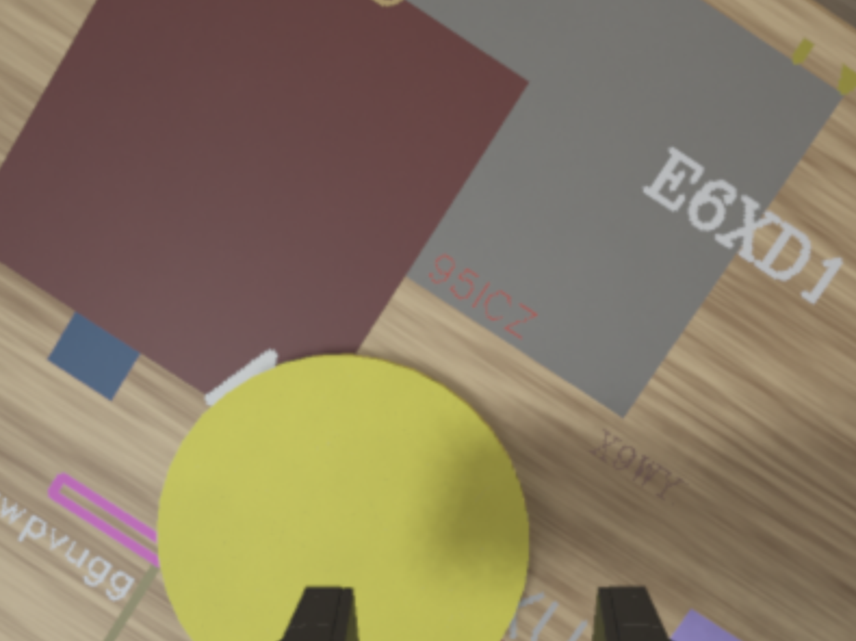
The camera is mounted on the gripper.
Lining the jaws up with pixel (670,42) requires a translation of 4.5 cm right and 8.6 cm up.
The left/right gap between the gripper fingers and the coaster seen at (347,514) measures 3.1 cm left.
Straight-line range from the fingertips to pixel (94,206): 13.4 cm.
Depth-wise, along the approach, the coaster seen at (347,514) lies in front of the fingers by 4.6 cm.
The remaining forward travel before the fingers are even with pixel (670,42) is 9.4 cm.
